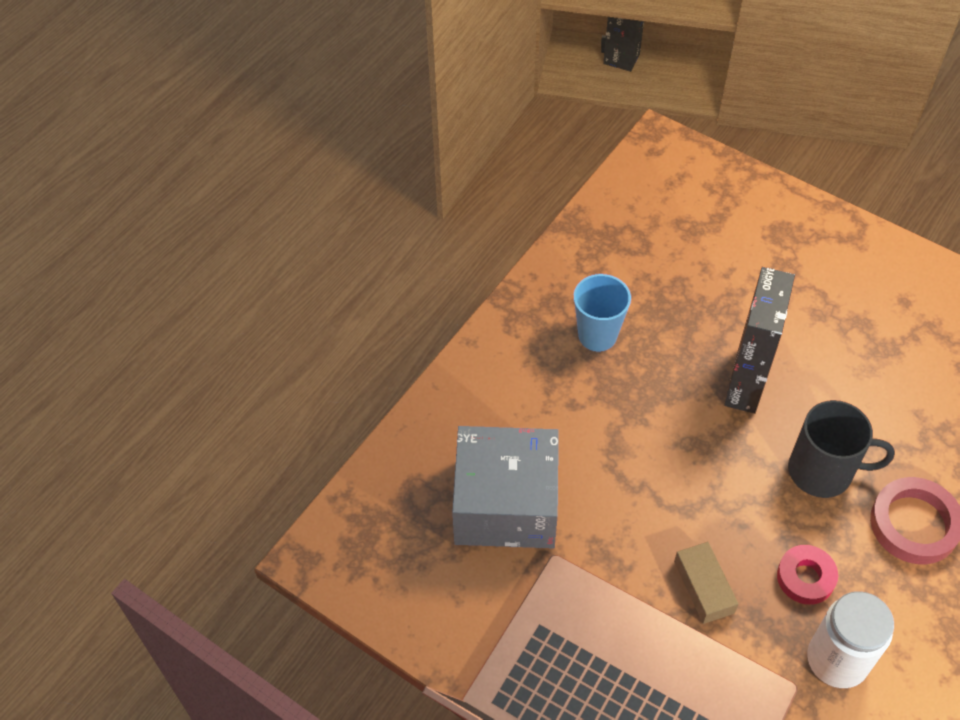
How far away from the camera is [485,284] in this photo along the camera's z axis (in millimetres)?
2710

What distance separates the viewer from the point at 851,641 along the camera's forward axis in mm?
1357

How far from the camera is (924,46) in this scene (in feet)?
8.736

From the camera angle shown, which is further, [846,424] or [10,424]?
[10,424]

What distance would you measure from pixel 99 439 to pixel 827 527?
1.519 meters

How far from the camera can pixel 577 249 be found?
1.820m

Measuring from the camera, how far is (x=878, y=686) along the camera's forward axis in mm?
1456

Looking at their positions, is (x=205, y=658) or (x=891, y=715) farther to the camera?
(x=891, y=715)

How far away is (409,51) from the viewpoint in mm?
3115

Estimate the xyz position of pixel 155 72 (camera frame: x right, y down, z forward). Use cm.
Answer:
(-79.8, -70.7, 308.2)

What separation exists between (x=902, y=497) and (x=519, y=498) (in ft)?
1.632

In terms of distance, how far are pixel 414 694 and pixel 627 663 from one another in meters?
0.835

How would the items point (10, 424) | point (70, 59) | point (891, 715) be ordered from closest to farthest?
1. point (891, 715)
2. point (10, 424)
3. point (70, 59)

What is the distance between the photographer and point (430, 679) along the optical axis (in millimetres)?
1466

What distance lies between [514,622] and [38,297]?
162.9 cm

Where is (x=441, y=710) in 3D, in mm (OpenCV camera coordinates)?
(-67, 613, 2193)

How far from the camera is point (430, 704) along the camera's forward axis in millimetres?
2199
